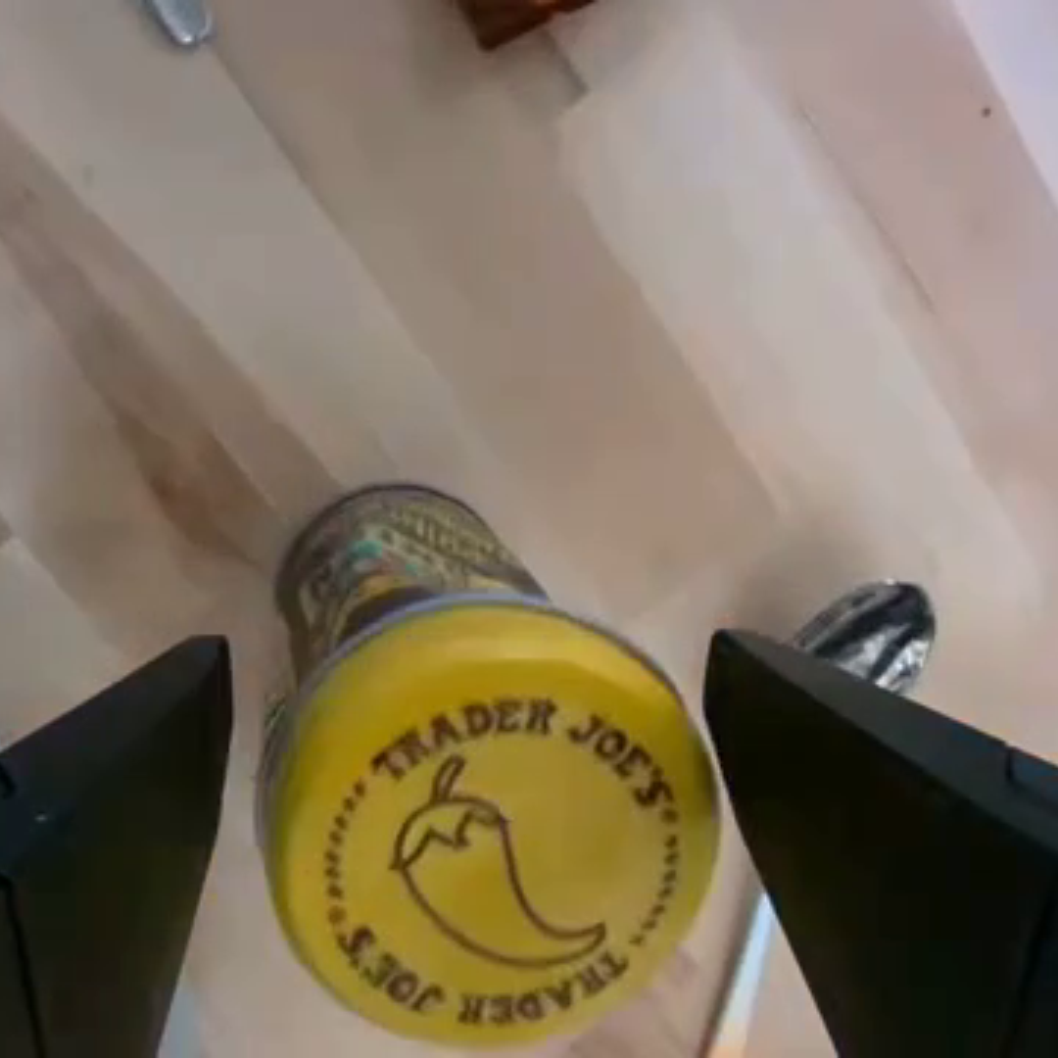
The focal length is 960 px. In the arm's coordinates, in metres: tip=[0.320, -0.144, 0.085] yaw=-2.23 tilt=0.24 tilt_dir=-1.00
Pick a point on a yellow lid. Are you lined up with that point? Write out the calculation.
Yellow lid: at (477, 830)
Spot straight below the gripper: (491, 683)
Error right in the picture ~ -0.004 m
Error up in the picture ~ -0.009 m
Picture right, in the arm's axes = (cos(yaw), sin(yaw)) = (cos(-2.23), sin(-2.23)) = (-0.612, -0.790)
Picture up, in the arm's axes = (-sin(yaw), cos(yaw)) = (0.790, -0.612)
Move = error right * picture right + error up * picture up = -0.004 * (-0.612, -0.790) + (-0.009) * (0.790, -0.612) = (-0.005, 0.009) m
Target = tip + move = (0.320, -0.144) + (-0.005, 0.009) = (0.315, -0.135) m
Distance to move = sqrt((-0.005)**2 + 0.009**2) = 0.010 m
Lined up (within 0.02 m)? 0.010 < 0.02, so yes
